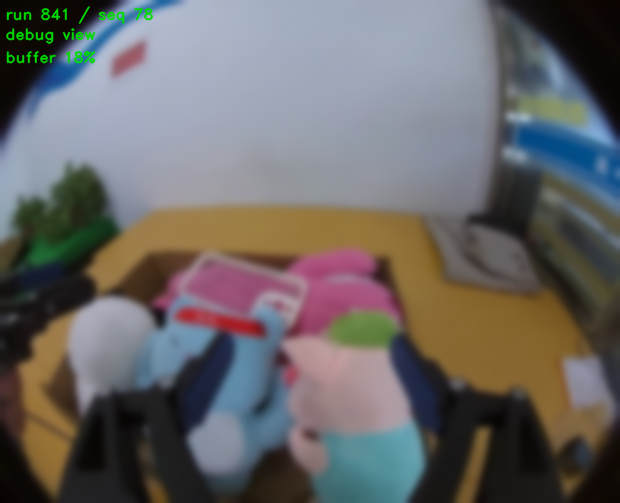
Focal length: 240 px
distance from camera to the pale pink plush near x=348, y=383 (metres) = 0.150
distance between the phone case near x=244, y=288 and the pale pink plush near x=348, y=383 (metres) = 0.169
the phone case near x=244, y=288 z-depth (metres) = 0.271
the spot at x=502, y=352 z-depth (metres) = 0.290
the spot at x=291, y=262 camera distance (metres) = 0.372
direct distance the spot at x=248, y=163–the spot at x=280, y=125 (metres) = 0.169
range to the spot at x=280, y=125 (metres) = 0.659
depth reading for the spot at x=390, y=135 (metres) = 0.643
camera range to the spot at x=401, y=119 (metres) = 0.607
